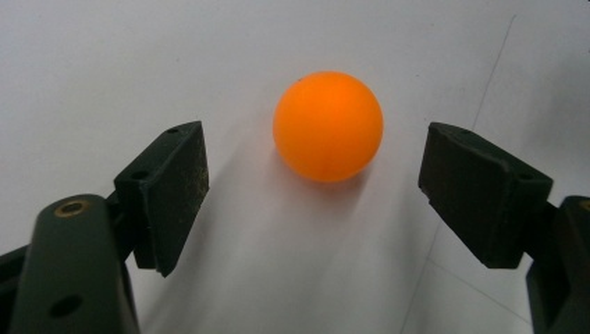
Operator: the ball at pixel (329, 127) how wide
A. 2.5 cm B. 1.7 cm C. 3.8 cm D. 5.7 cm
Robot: C
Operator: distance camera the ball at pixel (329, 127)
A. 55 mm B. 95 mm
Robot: B
